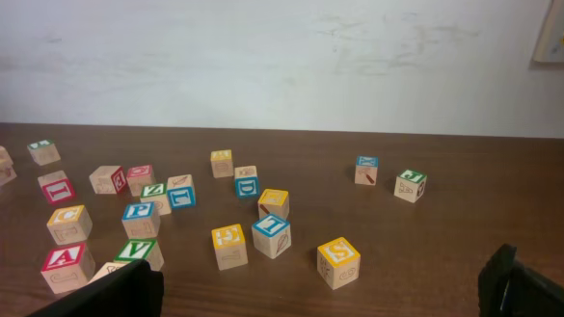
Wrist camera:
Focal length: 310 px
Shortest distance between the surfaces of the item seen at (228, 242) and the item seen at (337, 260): 73 mm
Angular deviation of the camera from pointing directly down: 62°
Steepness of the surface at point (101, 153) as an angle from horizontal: 0°
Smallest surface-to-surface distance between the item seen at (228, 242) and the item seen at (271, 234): 10 mm
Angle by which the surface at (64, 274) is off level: 88°
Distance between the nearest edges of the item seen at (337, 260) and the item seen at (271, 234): 46 mm
